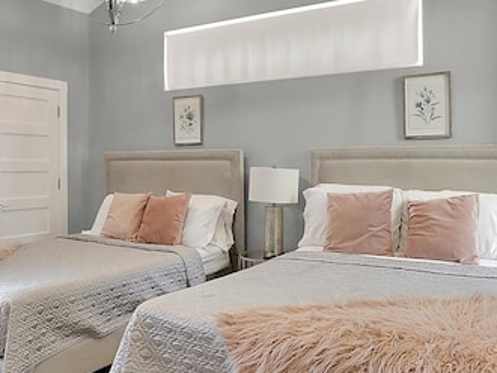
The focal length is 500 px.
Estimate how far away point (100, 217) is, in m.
4.28
